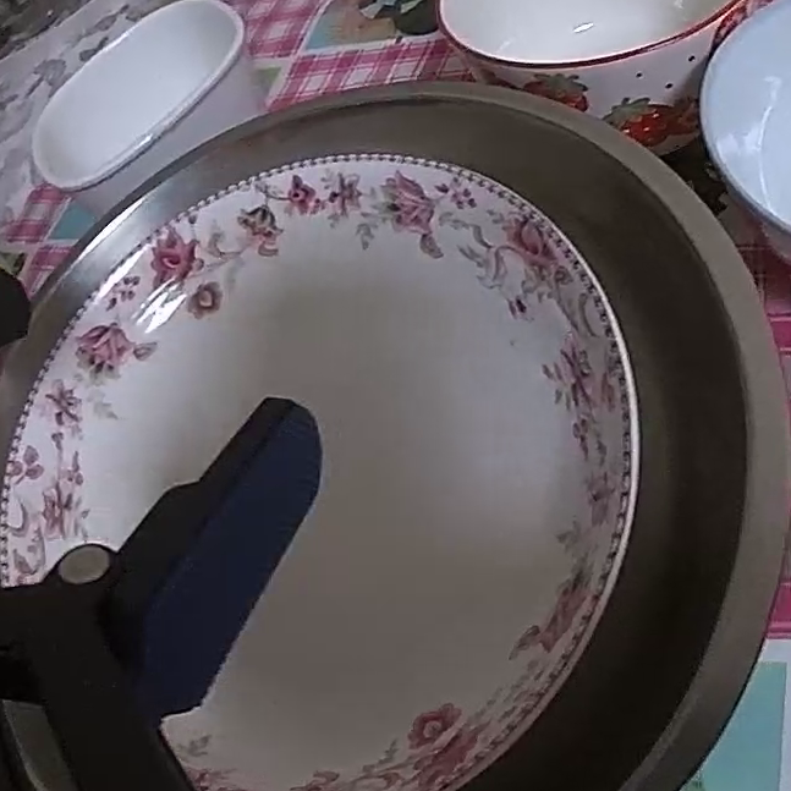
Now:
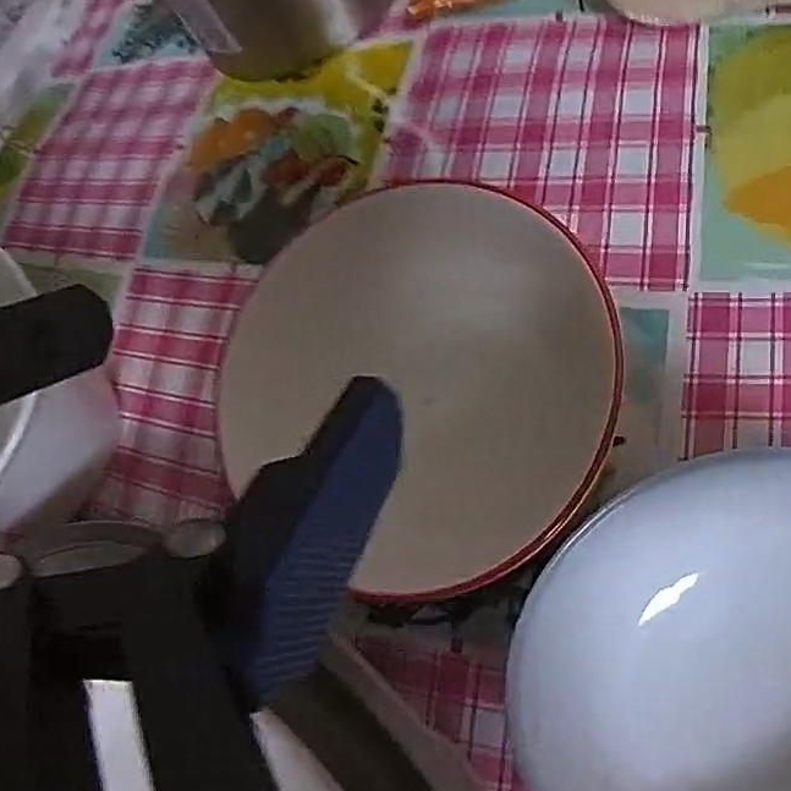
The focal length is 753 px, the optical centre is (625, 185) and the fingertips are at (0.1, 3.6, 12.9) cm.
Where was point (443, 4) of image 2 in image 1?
out of view
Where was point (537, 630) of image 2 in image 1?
[720, 84]
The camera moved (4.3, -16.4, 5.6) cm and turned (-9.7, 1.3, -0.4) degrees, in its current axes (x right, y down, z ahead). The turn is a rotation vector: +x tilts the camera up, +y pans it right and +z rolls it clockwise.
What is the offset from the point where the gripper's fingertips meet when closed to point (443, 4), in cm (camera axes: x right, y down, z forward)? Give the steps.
In image 1: out of view, so can't triangulate
Depth ≈ 31.6 cm
Right of the camera ≈ -8.0 cm
Down from the camera ≈ -7.9 cm
From the fingertips = (right, down, depth) - fingertips = (-8.0, -7.9, 31.6) - (0.1, 3.6, 12.9) = (-8.1, -11.5, 18.7) cm
Between the fingers? no
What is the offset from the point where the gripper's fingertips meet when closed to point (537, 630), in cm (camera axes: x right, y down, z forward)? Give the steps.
In image 1: (720, 84)
Lens distortion: too large to triangulate
Depth ≈ 14.6 cm
Right of the camera ≈ -2.0 cm
Down from the camera ≈ 9.9 cm
From the fingertips = (right, down, depth) - fingertips = (-2.0, 9.9, 14.6) - (0.1, 3.6, 12.9) = (-2.1, 6.3, 1.7) cm
Between the fingers? no
